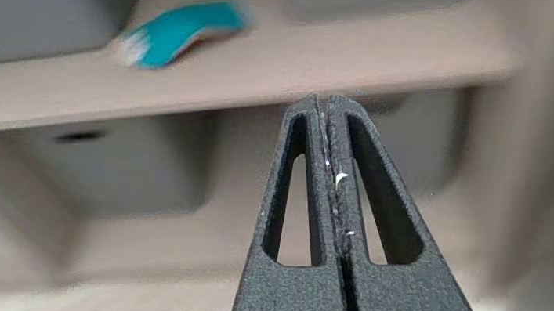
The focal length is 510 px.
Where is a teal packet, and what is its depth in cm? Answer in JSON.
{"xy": [182, 30], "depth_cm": 62.5}
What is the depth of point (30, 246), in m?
0.837
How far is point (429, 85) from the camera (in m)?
0.535
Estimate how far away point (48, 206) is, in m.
0.889
